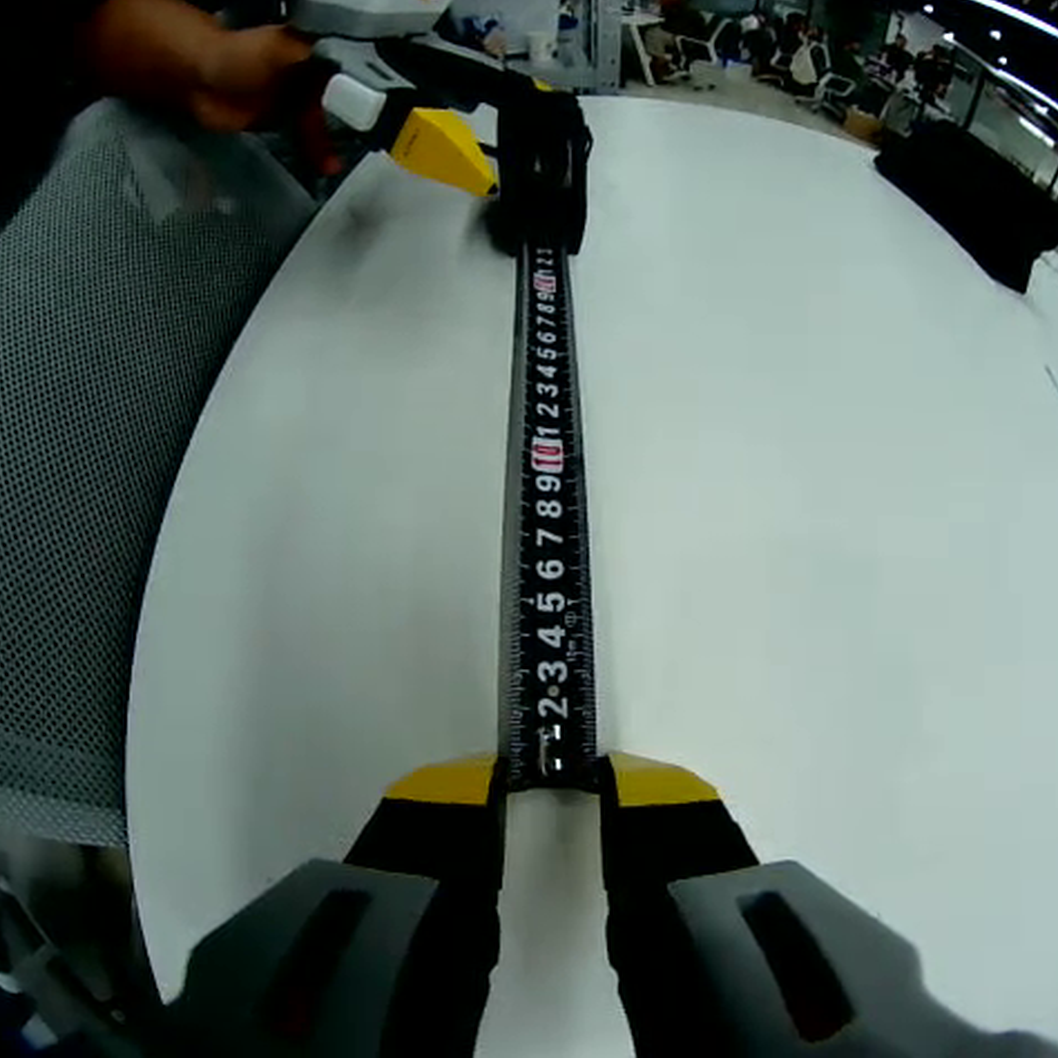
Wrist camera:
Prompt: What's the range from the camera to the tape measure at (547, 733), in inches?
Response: 5

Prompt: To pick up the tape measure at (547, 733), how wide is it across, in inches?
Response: 1

